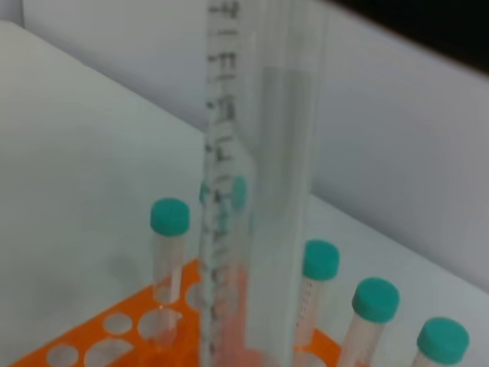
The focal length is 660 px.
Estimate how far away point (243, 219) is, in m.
0.113
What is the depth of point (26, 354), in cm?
41.4
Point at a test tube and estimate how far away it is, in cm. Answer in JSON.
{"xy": [170, 211], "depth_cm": 36.6}
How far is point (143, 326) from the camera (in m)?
0.406
